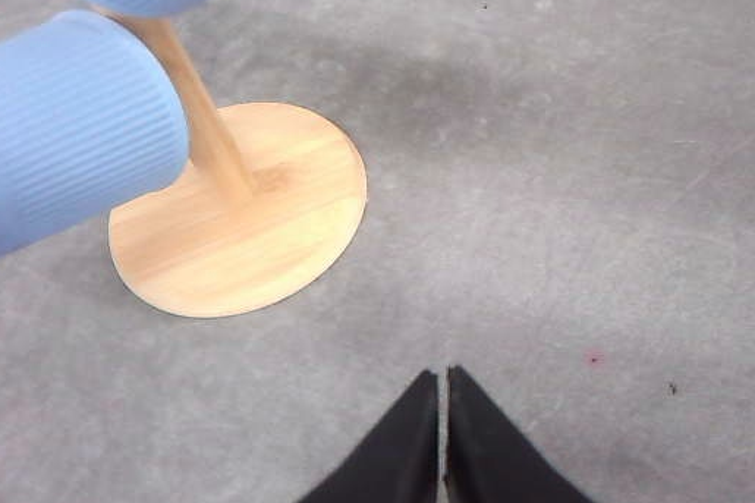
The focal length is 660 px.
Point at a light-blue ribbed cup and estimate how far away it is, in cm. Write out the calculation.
Location: (74, 125)
Edges: (9, 40), (84, 219)
Size in the image = sqrt((84 - 9)^2 + (219 - 40)^2) = 194 px
True size: about 6.5 cm
Depth = focal length * true size / size in the image = 660 * 6.5 / 194 = 22.1 cm
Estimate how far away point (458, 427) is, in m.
0.100
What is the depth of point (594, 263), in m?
0.349
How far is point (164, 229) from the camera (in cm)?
37.3
